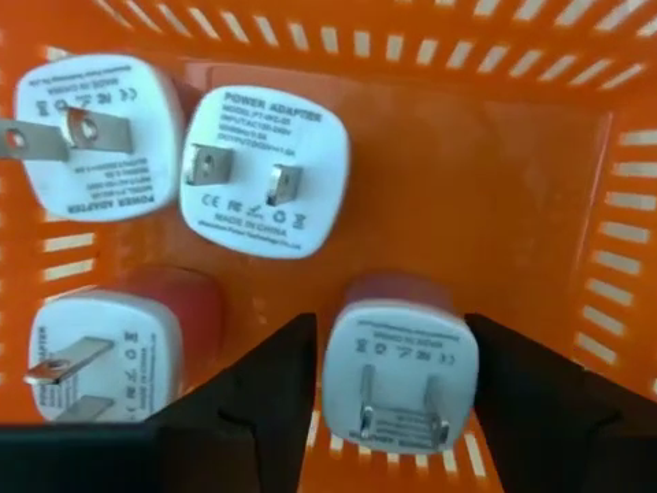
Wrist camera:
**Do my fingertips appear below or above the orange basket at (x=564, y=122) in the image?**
below

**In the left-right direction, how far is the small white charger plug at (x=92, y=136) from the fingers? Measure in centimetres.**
5 left

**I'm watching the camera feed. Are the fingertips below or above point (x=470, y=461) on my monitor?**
above

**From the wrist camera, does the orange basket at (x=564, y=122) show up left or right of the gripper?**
right

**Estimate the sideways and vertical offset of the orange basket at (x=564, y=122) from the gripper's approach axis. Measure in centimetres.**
4 right, 5 up

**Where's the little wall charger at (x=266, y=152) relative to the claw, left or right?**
left

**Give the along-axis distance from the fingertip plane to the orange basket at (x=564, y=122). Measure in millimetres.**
14

